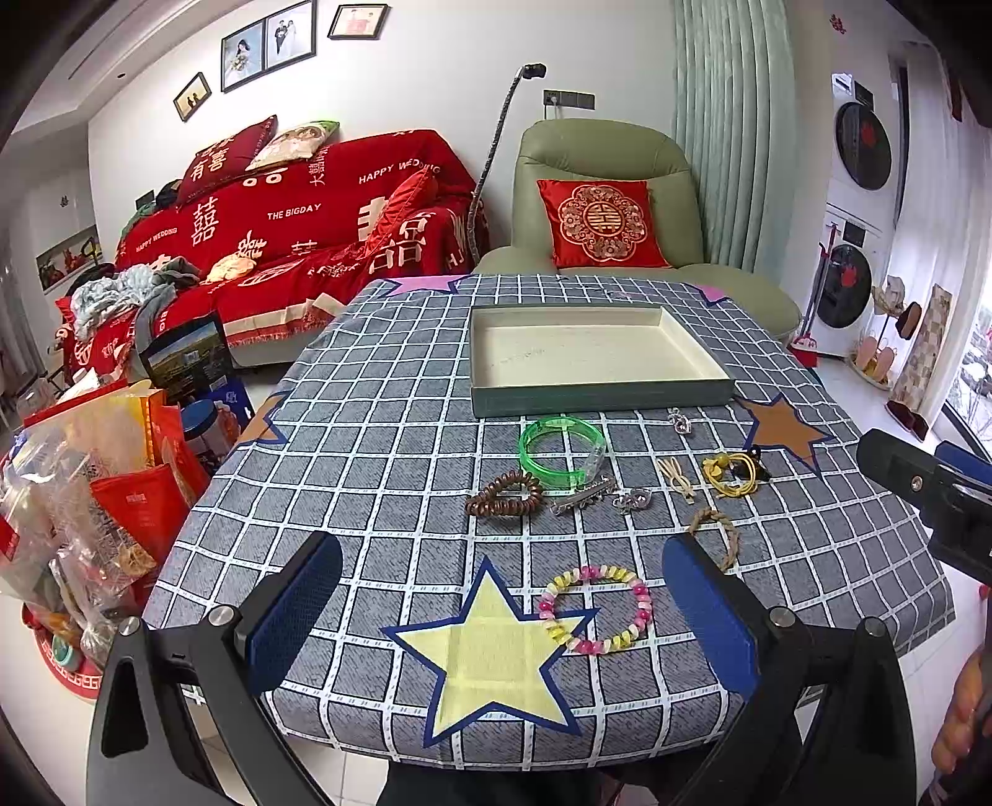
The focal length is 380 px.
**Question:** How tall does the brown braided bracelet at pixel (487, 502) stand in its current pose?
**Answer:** 0.017 meters

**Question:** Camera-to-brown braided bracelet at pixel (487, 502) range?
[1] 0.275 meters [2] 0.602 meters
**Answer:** [1]

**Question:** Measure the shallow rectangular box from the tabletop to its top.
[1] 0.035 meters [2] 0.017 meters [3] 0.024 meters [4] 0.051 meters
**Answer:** [1]

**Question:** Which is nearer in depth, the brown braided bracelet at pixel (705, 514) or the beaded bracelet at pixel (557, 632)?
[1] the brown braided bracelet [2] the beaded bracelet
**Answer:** [2]

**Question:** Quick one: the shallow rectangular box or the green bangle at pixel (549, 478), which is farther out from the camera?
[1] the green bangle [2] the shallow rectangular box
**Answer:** [2]

